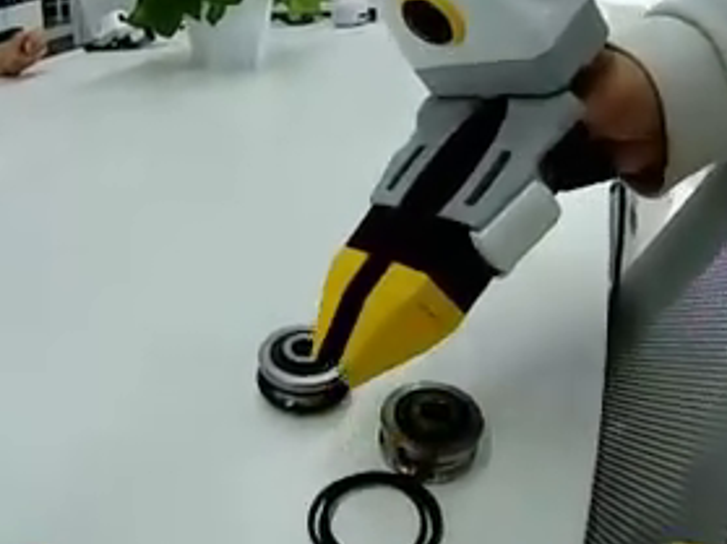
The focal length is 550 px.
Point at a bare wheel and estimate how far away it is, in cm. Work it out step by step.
Pixel: (431, 428)
Endpoints: (379, 433), (483, 433)
Size in the image = 483 − 379 = 104 px
Actual size ≈ 4.2 cm
Depth = focal length × actual size / size in the image = 550 × 4.2 / 104 = 22.2 cm
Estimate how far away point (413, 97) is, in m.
0.702
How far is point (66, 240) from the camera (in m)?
0.350
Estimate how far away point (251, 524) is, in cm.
19.2
